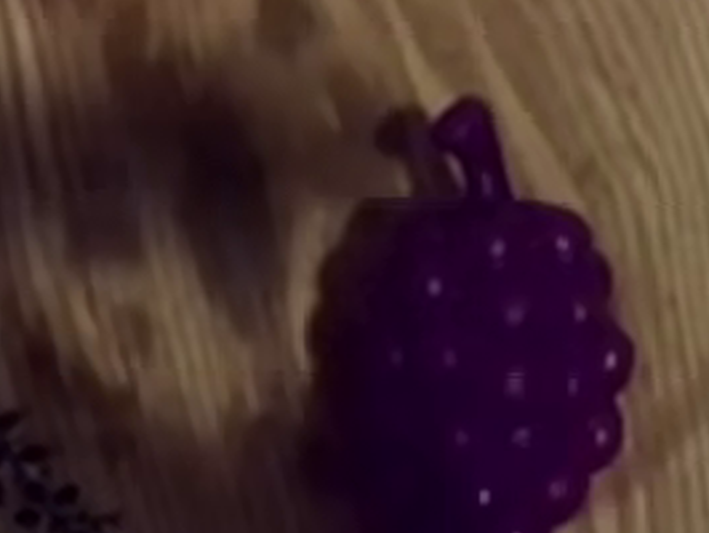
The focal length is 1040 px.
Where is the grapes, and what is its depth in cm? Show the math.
Pixel: (473, 411)
Endpoints: (328, 410), (615, 325)
Apparent span = √((615 - 328)² + (410 - 325)²) = 299 px
Actual span ≈ 8.7 cm
Depth = focal length × actual span / apparent span = 1040 × 8.7 / 299 = 30.3 cm
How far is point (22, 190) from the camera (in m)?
0.296
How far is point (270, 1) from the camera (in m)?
0.295
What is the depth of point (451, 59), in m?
0.301
